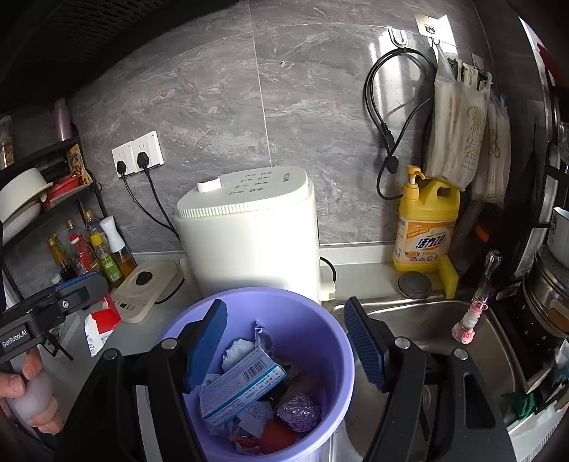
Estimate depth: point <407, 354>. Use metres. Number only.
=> 0.068
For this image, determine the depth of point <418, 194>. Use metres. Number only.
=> 0.368
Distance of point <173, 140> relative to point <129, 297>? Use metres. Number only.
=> 0.407
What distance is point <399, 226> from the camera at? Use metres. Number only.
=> 0.422
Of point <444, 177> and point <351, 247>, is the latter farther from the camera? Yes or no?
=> Yes.
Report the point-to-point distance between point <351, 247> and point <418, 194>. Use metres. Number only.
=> 0.202
